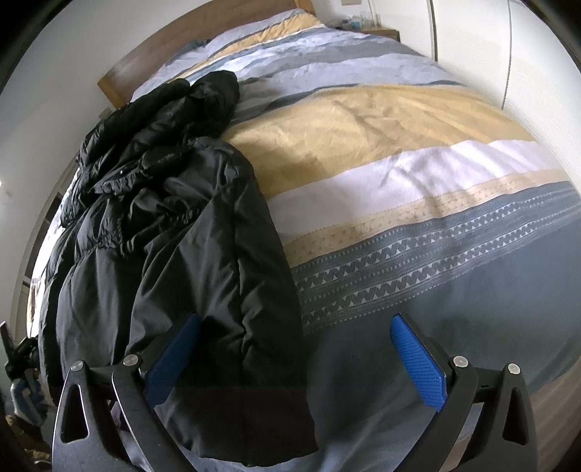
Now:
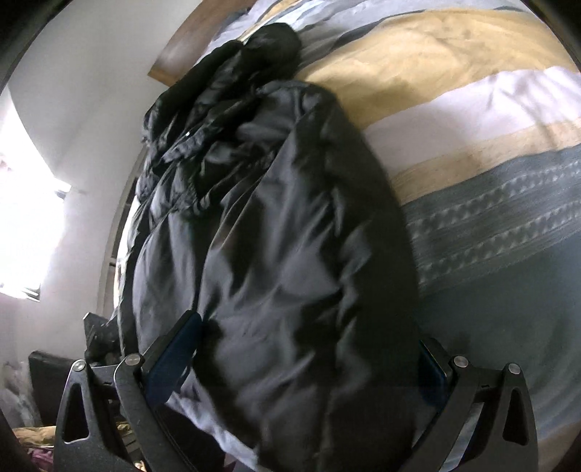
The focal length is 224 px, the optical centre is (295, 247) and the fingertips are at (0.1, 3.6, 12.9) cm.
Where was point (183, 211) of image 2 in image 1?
[110, 250]
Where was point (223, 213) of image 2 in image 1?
[145, 260]
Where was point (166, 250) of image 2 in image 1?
[92, 284]
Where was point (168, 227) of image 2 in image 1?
[95, 262]
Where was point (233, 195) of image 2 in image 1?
[155, 245]
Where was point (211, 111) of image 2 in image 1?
[146, 156]
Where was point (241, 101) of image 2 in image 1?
[173, 154]
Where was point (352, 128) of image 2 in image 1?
[261, 201]
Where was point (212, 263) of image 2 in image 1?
[141, 305]
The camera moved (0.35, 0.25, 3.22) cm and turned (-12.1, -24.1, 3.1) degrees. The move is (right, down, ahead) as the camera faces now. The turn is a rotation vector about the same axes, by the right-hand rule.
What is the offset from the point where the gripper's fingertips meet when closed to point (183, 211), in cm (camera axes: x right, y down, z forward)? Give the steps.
In image 1: (110, 250)
Lens distortion: too large to triangulate
Depth by eye ~ 18.0 cm
Right of the camera ~ -10.0 cm
Down from the camera ~ -3.3 cm
From the fingertips = (right, down, depth) - fingertips = (-10.0, -3.3, 18.0) - (0.1, 3.6, 12.9) = (-10.1, -6.9, 5.1) cm
Would closing now pinch that exact spot? no
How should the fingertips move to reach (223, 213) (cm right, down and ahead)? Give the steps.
In image 1: (145, 260)
Lens distortion: too large to triangulate
Depth by eye ~ 15.5 cm
Right of the camera ~ -5.3 cm
Down from the camera ~ -2.5 cm
From the fingertips = (right, down, depth) - fingertips = (-5.3, -2.5, 15.5) - (0.1, 3.6, 12.9) = (-5.4, -6.1, 2.6) cm
Would closing now pinch that exact spot? no
